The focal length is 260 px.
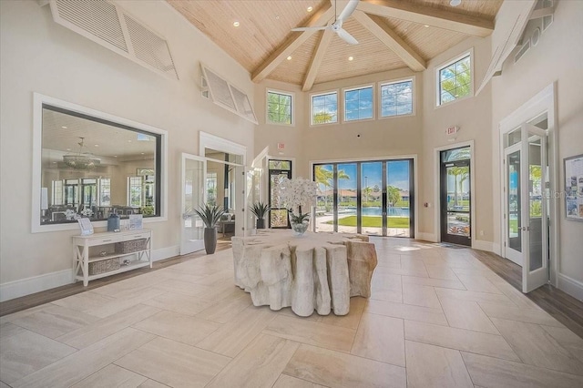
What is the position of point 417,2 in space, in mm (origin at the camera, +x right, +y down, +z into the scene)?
(2624, -3987, 5398)

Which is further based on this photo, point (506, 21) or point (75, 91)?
point (506, 21)

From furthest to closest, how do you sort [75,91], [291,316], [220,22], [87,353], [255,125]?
[255,125], [220,22], [75,91], [291,316], [87,353]

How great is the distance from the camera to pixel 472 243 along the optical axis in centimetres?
620

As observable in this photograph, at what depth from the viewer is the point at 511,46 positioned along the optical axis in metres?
4.15

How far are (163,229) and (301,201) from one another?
3.30m

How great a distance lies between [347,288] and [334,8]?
5522 mm

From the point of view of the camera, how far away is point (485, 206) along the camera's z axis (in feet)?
19.5

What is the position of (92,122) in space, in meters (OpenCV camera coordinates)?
(-3.10, -1.11, 4.04)

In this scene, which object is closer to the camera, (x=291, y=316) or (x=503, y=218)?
(x=291, y=316)

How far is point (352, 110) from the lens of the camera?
8.48 metres

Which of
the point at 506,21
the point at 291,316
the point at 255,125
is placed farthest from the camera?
the point at 255,125

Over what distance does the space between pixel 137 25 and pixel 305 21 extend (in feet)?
11.9

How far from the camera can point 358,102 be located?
842 centimetres

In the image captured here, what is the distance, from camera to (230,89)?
6.90 metres

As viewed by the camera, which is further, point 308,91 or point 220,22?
point 308,91

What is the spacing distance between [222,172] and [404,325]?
6.99m

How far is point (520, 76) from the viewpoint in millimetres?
4441

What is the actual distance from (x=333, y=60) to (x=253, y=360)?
789cm

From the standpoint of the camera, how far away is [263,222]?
7926 mm

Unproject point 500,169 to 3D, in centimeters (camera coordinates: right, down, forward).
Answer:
(430, -50, 534)

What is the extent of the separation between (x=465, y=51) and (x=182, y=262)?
8012 millimetres

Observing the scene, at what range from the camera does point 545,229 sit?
11.9ft
